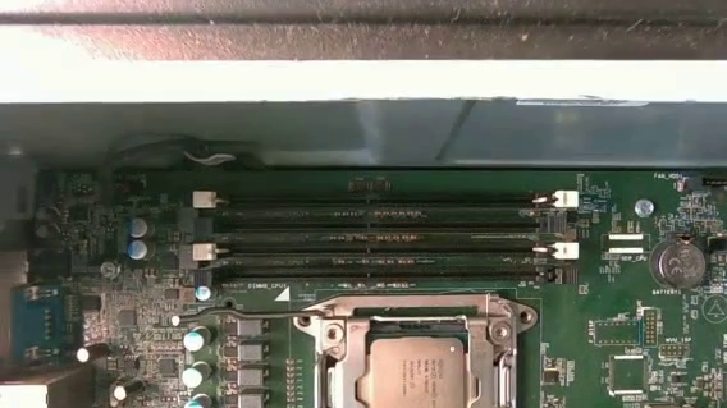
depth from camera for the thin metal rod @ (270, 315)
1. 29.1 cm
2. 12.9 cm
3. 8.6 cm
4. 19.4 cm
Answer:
4
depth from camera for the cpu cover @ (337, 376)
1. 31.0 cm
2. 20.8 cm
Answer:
2
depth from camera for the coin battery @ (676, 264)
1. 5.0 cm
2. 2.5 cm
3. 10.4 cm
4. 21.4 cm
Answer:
4
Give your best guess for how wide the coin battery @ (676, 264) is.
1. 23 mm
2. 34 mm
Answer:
1
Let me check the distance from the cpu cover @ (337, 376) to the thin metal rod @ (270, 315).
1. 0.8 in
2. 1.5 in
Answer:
2
